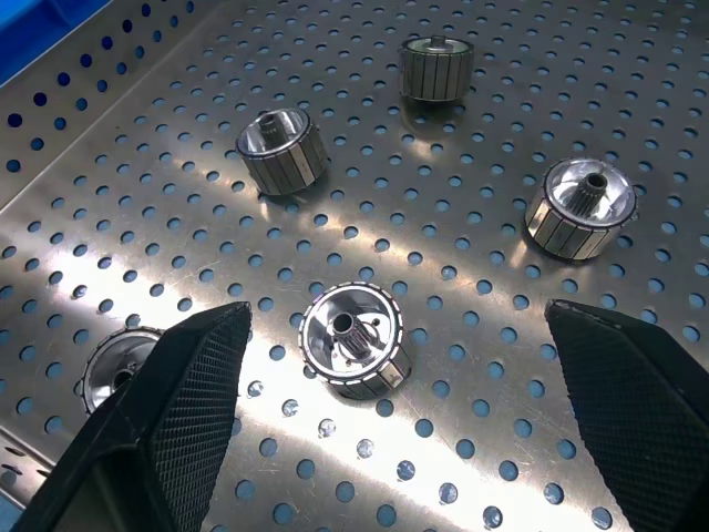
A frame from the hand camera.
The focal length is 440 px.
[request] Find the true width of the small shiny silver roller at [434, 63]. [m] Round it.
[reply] Around 0.04 m.
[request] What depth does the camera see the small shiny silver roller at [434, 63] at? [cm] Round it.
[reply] Around 21 cm.
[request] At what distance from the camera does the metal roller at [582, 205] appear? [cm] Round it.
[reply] Around 17 cm.
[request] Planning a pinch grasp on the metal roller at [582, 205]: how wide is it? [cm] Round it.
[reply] Around 3 cm.
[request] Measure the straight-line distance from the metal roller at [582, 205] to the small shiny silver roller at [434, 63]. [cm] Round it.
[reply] Around 10 cm.
